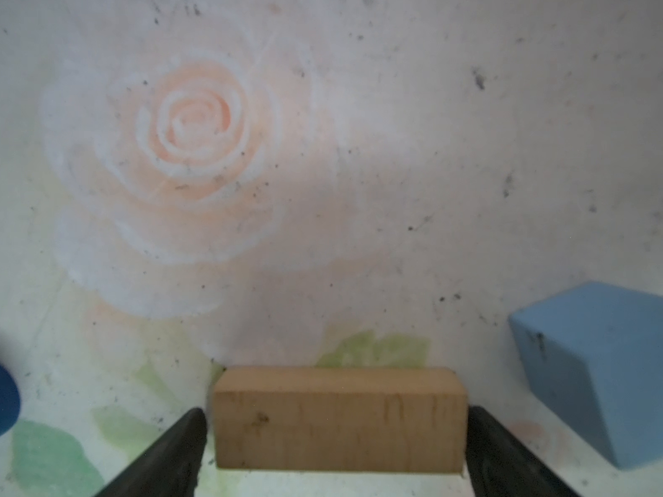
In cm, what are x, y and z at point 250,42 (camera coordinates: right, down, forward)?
(-2.4, -5.7, 8.8)

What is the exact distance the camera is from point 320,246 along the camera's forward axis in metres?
0.091

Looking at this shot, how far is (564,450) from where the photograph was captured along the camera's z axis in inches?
3.69

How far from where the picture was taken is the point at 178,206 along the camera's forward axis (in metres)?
0.092

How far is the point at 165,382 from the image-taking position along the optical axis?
9.7 cm

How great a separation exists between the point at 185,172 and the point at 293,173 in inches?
1.36

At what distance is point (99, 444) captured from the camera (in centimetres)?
10.0

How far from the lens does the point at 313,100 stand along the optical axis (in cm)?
8.8

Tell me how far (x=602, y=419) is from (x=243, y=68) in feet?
0.428

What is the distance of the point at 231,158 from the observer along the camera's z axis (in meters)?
0.090

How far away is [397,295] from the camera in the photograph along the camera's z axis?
0.091m

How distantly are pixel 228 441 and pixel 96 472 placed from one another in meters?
0.064

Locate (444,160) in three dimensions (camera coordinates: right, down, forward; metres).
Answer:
(0.035, -0.025, 0.088)

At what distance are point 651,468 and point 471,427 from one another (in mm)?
74

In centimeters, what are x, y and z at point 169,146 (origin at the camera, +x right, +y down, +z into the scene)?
(-5.1, -3.0, 9.1)

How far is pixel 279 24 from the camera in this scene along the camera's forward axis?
0.087 meters

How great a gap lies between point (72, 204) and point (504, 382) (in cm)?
15.3

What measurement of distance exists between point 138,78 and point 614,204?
0.494ft
